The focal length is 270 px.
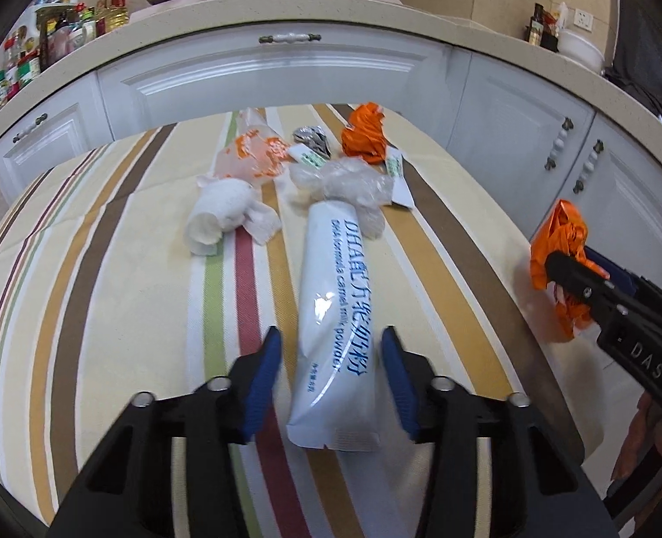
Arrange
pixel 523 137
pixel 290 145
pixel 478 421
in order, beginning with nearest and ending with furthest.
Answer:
pixel 478 421 → pixel 290 145 → pixel 523 137

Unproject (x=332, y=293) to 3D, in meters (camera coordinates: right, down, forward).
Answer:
(0.001, 0.012, 0.127)

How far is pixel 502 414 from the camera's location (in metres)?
0.06

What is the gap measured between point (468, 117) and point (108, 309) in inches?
29.42

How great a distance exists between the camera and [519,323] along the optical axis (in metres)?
0.14

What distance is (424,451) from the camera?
0.315 feet

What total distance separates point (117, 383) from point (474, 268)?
23.4cm

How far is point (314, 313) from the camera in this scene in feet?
0.40

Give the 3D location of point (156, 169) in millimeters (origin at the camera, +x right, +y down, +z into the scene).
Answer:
(-194, -110, 237)

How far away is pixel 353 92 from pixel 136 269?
565 millimetres

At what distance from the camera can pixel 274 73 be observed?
0.42 m

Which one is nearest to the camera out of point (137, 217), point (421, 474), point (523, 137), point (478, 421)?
point (478, 421)

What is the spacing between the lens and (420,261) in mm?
168

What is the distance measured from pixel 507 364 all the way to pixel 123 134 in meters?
0.68

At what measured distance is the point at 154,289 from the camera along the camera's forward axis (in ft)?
0.47

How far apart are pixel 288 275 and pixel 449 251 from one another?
111 millimetres

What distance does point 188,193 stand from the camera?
0.21 m

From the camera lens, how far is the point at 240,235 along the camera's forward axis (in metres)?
0.17

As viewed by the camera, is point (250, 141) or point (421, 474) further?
point (250, 141)

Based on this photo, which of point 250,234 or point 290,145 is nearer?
point 250,234

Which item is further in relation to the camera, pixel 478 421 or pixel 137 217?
pixel 137 217

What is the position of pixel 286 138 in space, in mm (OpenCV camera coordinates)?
(-52, -151, 280)

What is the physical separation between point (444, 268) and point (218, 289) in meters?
0.14
